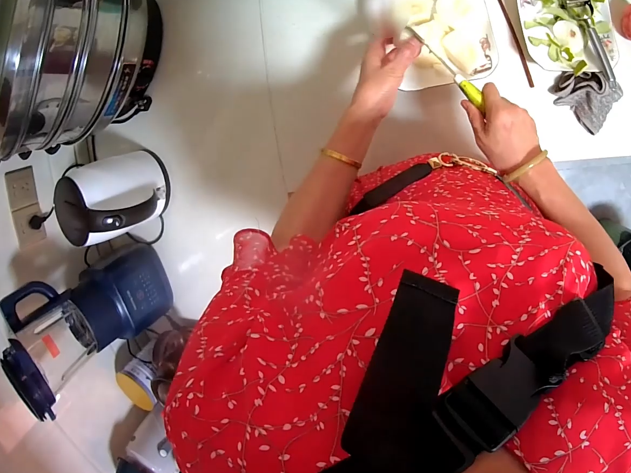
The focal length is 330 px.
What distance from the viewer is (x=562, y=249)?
0.563ft

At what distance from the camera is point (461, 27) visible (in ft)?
1.302

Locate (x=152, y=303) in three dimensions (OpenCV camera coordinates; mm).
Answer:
(-388, 161, 703)

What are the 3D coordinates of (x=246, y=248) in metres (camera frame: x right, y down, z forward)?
(-0.068, 0.012, 0.320)

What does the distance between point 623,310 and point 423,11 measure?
0.486 meters

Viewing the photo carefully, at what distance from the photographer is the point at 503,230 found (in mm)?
190

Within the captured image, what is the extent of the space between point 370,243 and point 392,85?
0.798 feet

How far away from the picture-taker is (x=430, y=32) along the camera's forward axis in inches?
16.39

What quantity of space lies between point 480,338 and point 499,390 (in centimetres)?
3.5

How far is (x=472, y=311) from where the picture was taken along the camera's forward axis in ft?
0.526

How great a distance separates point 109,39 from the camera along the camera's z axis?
0.429 m

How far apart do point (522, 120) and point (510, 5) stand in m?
0.258

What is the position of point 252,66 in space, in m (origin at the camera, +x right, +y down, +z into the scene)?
(-0.127, -0.299, 0.539)

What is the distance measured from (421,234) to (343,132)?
8.43 inches

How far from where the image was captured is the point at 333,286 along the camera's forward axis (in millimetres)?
190

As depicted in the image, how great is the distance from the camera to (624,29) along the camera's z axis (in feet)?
0.973

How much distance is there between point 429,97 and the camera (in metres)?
0.483
